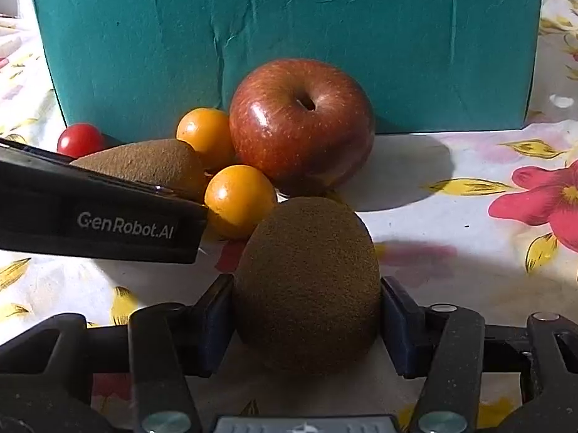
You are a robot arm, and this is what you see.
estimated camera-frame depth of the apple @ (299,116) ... 7.6 inches
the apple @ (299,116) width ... 2.6 inches
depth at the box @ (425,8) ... 8.7 inches
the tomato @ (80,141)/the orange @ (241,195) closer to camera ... the orange
